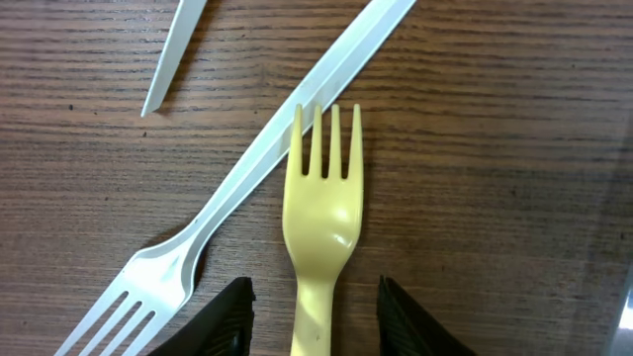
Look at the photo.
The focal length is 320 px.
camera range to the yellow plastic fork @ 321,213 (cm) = 9.8
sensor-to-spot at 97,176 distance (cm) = 11.4
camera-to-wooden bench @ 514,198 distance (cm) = 10.3
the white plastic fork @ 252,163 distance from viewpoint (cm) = 10.6
